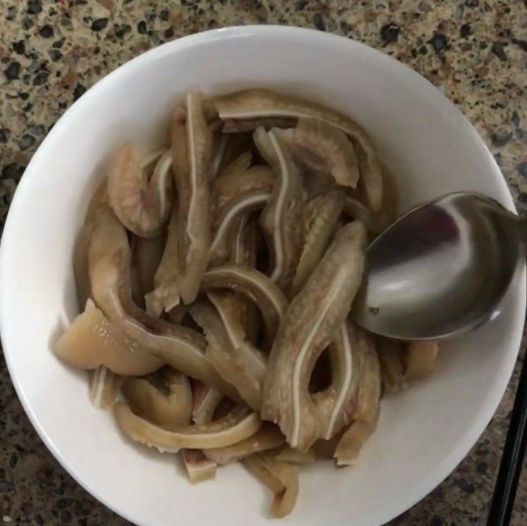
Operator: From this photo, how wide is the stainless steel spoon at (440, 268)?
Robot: 4.1 cm
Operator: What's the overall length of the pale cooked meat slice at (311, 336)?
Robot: 6.8 cm
